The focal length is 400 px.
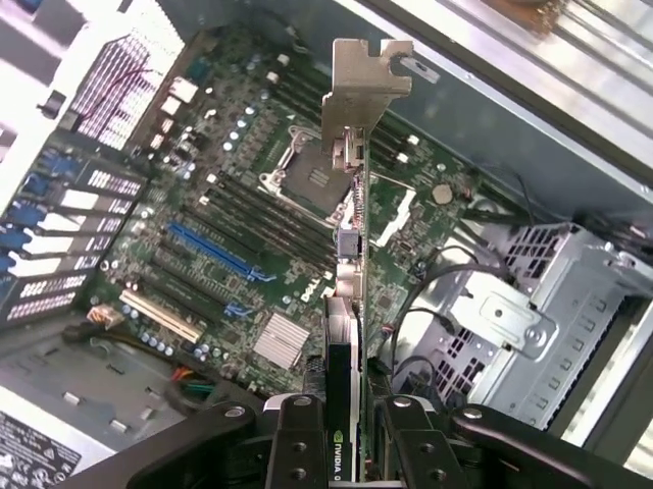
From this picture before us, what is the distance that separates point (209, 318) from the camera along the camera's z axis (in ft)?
1.311

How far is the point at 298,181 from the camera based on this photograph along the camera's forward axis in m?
0.400

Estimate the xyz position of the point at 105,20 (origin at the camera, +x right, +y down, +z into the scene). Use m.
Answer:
(-0.144, -0.149, 0.259)

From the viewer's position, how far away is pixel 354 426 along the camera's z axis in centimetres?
13.0

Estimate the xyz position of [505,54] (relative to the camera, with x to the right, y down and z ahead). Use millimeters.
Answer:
(192, -208, 424)

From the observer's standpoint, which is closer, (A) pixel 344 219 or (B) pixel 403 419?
(B) pixel 403 419

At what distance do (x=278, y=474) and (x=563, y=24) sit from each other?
20.62 inches

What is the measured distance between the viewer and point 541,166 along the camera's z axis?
0.317 m

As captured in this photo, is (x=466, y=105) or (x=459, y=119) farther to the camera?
(x=459, y=119)

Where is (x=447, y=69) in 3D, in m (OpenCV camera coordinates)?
(0.078, -0.115, 0.255)

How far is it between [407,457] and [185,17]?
0.359m

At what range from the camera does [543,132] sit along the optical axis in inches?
10.22

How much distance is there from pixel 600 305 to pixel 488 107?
0.639ft

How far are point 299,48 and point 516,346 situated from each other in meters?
0.330

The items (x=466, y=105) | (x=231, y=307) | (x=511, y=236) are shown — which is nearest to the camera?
(x=466, y=105)

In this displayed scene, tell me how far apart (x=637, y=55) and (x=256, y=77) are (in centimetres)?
40.4

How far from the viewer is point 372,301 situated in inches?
16.06

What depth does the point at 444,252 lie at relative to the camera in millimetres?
412

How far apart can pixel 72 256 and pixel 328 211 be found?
0.234 m

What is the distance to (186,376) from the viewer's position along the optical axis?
37.2 centimetres

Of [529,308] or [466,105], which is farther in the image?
[529,308]

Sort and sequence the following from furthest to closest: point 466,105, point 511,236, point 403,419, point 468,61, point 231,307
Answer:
point 511,236 → point 231,307 → point 466,105 → point 468,61 → point 403,419

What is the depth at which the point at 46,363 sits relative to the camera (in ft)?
0.991
